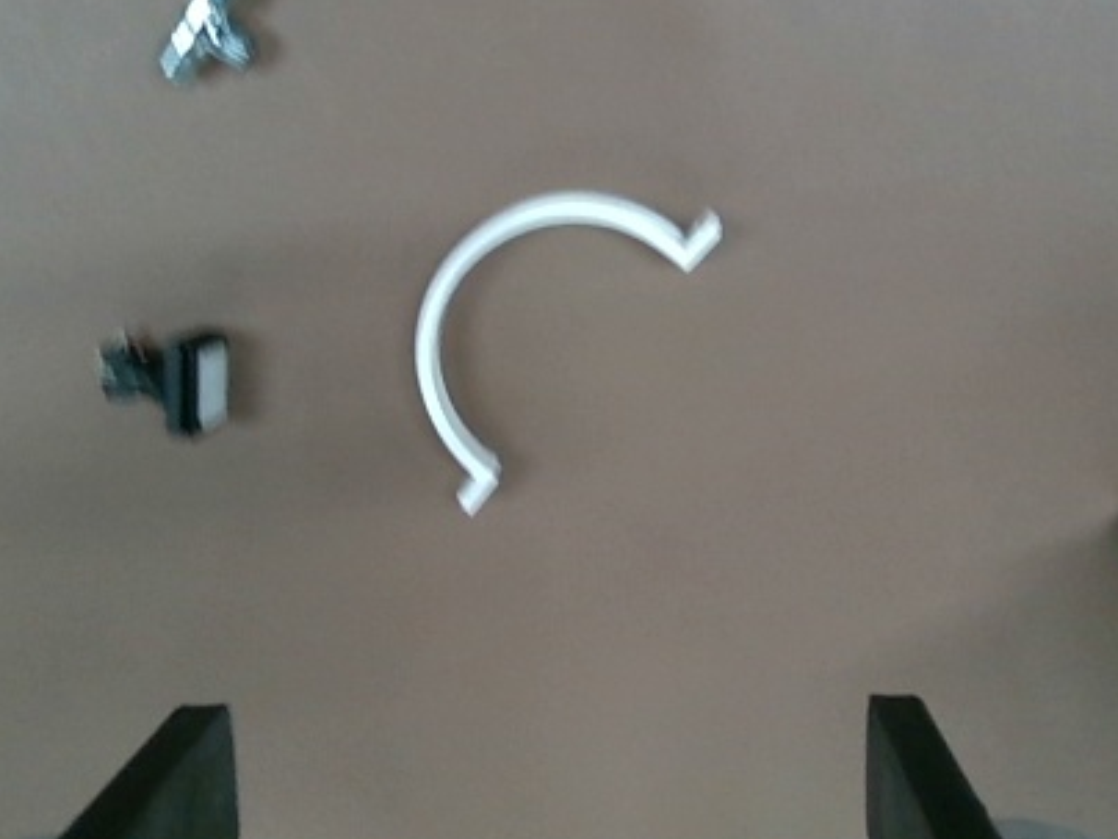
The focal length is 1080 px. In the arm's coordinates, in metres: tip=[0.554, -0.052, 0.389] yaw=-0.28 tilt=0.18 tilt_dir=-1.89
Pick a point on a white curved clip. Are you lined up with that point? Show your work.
White curved clip: pixel (574, 206)
Spot straight below the gripper: (607, 233)
Gap right in the image: about -0.016 m
Gap up in the image: about 0.015 m
Image right, in the arm's axes = (cos(yaw), sin(yaw)) = (cos(-0.28), sin(-0.28)) = (0.961, -0.276)
Image up, in the arm's axes = (-sin(yaw), cos(yaw)) = (0.276, 0.961)
Move = gap right * image right + gap up * image up = -0.016 * (0.961, -0.276) + 0.015 * (0.276, 0.961) = (-0.011, 0.019) m
Target = tip + move = (0.554, -0.052) + (-0.011, 0.019) = (0.543, -0.033) m
Length of the move = sqrt((-0.011)^2 + 0.019^2) = 0.022 m
Lined up (within 0.02 m)? 0.022 >= 0.02, so no
